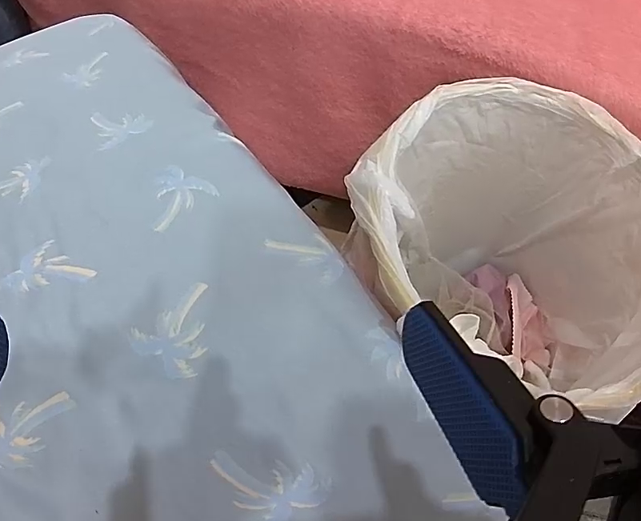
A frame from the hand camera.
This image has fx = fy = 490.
The pale blue pillow at pixel (1,254) sits 249 millimeters from the camera.
The distance between the lens and the point at (495,105) is 349 millimeters.
Seen from the camera, the point at (15,308) lies at a depth of 231 millimeters.
The camera is separated from the point at (231,177) by 298 millimeters.
The distance between the lens and the point at (554,36) is 352 millimeters.
The point at (349,224) sits deeper in the scene than the point at (522,33), by 209 millimeters.
In this image, the depth of the point at (543,106) is roughly 343 millimeters.
